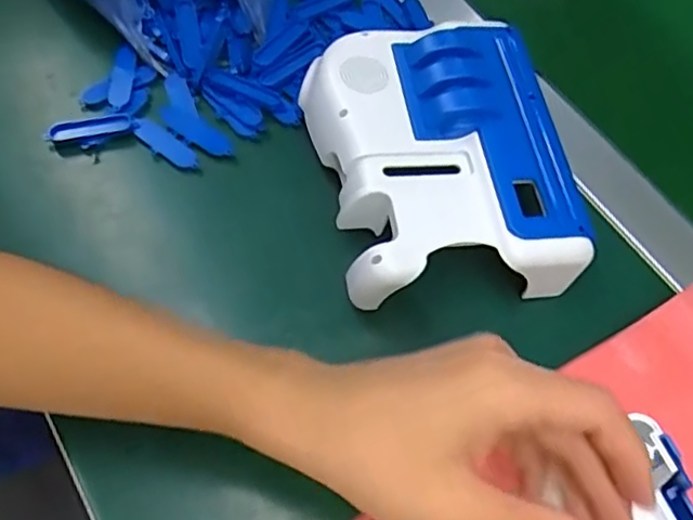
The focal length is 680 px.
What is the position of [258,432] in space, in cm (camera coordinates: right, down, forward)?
(-3.5, 6.8, 26.9)

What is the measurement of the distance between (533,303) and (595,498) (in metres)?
0.159

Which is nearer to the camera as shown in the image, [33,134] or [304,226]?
[304,226]

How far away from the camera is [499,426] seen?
0.240 meters

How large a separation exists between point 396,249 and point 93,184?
0.214 m

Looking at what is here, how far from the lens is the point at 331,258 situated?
0.399 metres

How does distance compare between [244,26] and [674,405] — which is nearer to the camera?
[674,405]

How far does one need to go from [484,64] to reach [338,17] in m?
0.138

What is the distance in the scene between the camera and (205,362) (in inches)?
11.05

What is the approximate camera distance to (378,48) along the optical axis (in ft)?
1.386

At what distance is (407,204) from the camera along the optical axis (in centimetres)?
37.5

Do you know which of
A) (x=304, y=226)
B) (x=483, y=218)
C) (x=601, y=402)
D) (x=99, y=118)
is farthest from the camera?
(x=99, y=118)

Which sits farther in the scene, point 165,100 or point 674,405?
point 165,100

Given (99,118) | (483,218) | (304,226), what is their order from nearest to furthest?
(483,218) < (304,226) < (99,118)

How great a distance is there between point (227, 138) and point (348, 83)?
0.100 metres

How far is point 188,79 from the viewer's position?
1.554ft

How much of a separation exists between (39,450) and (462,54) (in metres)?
0.726

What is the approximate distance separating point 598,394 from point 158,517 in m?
0.235

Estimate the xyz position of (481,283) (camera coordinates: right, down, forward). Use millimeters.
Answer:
(77, 13, 388)

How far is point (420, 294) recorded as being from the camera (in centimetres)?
38.2

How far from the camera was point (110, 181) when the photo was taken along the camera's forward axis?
0.444 metres

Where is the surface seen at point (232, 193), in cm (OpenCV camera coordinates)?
(-7.3, -4.2, 43.3)

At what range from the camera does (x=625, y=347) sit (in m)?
0.384
